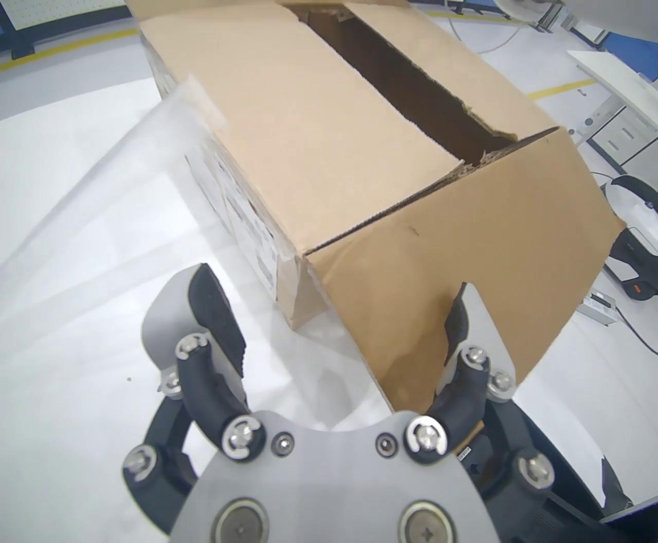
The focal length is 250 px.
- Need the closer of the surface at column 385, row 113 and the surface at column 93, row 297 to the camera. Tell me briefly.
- the surface at column 385, row 113
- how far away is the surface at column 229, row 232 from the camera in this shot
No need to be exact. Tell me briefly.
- Maybe 27 centimeters.
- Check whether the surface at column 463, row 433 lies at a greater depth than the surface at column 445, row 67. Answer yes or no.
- No
